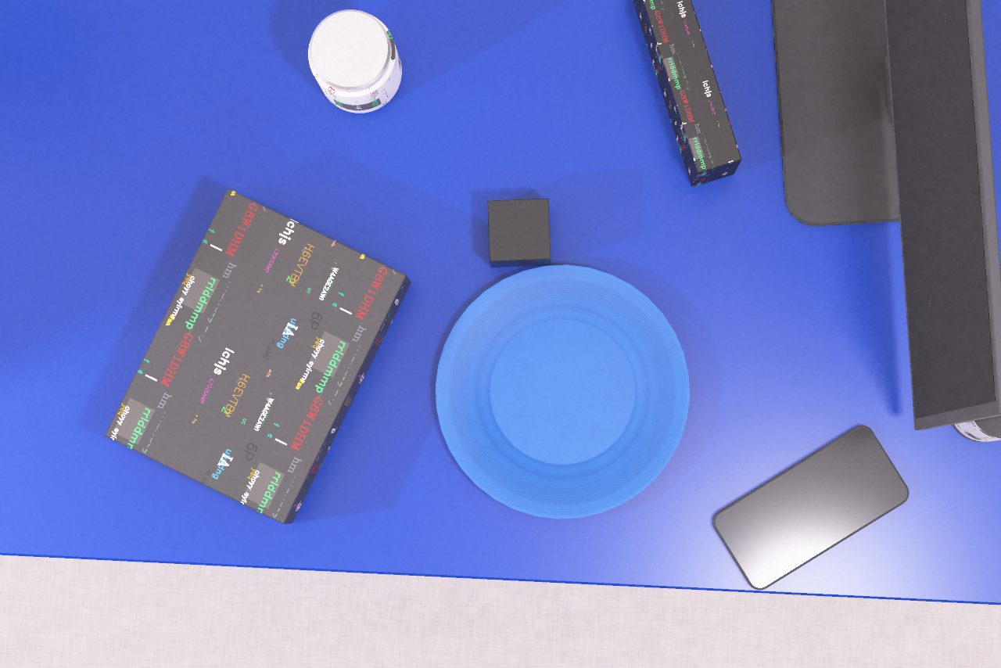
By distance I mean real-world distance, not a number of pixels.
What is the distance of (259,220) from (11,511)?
1.072 ft

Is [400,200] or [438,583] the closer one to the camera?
[400,200]

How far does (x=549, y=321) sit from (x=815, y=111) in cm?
28.4

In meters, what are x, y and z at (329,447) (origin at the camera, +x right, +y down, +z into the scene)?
(-0.143, 0.095, 1.951)

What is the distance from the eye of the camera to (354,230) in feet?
6.451

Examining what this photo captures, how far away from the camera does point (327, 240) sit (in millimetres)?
1898

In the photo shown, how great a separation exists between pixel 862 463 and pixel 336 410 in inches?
17.24

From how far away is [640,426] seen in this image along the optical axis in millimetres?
1941

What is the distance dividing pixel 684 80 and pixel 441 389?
32.4 cm

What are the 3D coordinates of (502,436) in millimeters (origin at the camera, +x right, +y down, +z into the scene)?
(2, 86, 1946)

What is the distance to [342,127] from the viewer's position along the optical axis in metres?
1.973

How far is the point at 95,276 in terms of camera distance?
1969mm

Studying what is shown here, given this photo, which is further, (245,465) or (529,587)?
(529,587)

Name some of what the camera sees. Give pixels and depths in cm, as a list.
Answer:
- box (259, 357): 189.3 cm
- block (518, 232): 191.2 cm

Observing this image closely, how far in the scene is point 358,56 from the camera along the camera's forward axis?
1871 millimetres

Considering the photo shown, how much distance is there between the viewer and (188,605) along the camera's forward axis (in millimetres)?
2885

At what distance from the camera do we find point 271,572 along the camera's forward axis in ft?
9.466
